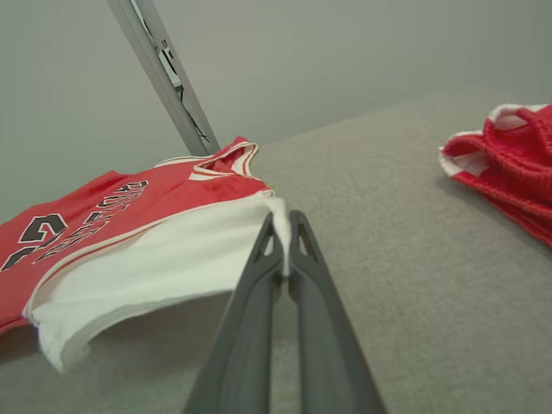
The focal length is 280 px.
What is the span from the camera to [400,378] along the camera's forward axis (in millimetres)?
121

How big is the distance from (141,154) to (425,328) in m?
0.682

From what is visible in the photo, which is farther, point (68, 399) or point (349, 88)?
point (349, 88)

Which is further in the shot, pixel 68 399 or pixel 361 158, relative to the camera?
pixel 361 158

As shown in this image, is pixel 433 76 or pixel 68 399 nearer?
pixel 68 399

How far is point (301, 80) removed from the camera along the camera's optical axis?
0.599 m

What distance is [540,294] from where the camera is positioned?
128 millimetres

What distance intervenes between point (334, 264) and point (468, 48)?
2.159ft

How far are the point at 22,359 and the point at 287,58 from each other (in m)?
0.593

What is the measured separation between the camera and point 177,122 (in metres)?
0.633

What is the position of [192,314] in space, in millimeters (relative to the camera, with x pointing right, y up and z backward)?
(-52, -66, -177)

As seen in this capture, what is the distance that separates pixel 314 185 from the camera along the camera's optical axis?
0.822 ft

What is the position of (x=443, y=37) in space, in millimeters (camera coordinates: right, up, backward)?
(345, 352, -555)

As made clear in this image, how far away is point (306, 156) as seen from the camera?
11.89 inches

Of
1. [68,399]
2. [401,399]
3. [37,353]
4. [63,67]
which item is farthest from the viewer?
[63,67]

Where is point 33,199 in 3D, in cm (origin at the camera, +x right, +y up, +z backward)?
(-60.8, 1.8, -71.4)

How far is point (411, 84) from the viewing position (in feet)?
1.997

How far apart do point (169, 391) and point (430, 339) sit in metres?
0.132

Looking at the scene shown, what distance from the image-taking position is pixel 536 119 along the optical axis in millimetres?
161

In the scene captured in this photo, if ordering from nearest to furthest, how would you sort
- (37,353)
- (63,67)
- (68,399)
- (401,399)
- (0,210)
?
(401,399)
(68,399)
(37,353)
(63,67)
(0,210)

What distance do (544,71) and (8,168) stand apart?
126.3 cm

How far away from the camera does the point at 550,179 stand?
0.424 feet

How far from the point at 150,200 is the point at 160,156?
16.55 inches
